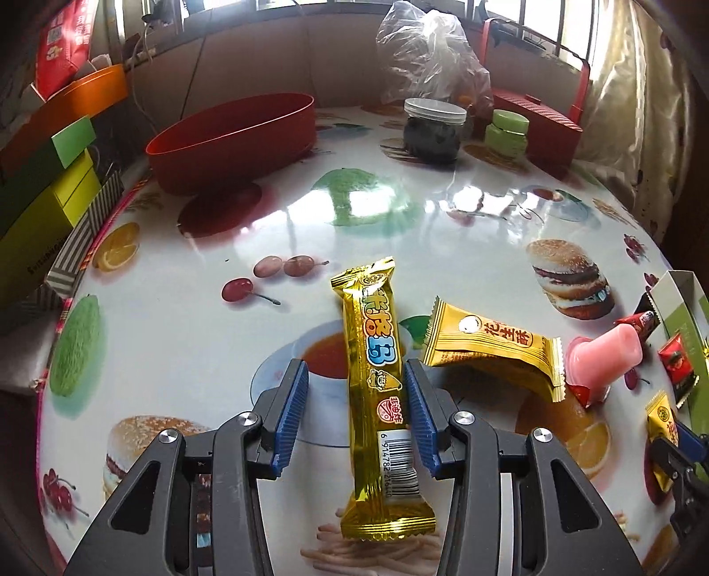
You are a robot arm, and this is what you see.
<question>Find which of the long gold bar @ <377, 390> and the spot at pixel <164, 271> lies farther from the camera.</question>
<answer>the spot at pixel <164, 271></answer>
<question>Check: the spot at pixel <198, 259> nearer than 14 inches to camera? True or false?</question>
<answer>true</answer>
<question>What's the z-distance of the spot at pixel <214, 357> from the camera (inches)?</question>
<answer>5.1 inches</answer>
